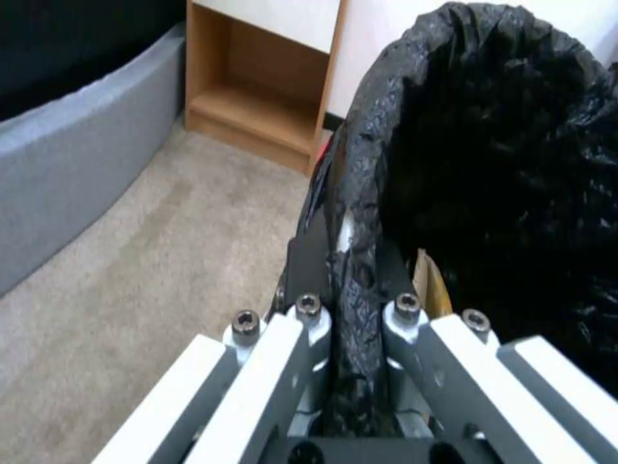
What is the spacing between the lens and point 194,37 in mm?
851

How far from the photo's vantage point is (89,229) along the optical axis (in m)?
0.618

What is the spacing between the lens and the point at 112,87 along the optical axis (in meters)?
0.627

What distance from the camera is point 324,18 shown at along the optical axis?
2.520 ft

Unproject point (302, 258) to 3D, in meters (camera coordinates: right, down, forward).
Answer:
(-0.002, 0.007, 0.108)

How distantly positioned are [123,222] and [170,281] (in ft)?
0.537

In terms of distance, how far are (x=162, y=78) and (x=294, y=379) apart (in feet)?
2.846

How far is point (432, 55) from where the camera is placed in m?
0.142

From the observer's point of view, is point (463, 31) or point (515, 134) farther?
point (515, 134)

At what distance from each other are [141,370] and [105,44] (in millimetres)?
482

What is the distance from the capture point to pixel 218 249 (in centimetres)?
67.9

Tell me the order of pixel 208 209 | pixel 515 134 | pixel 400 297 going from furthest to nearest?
pixel 208 209, pixel 515 134, pixel 400 297

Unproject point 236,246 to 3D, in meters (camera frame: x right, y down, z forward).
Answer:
(-0.158, 0.026, 0.699)

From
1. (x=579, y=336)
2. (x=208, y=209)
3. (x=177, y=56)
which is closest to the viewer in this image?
(x=579, y=336)

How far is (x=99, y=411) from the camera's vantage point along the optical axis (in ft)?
1.414

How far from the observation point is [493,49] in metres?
0.157

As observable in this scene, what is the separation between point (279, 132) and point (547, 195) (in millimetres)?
795

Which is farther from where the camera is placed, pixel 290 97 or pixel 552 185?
pixel 290 97

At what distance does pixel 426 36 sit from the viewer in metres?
0.139

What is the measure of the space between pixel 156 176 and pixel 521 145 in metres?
0.775

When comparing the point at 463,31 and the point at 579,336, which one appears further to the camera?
the point at 579,336

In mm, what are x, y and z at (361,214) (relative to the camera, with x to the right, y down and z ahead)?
(17, -4, 100)

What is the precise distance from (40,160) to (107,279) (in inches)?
6.90
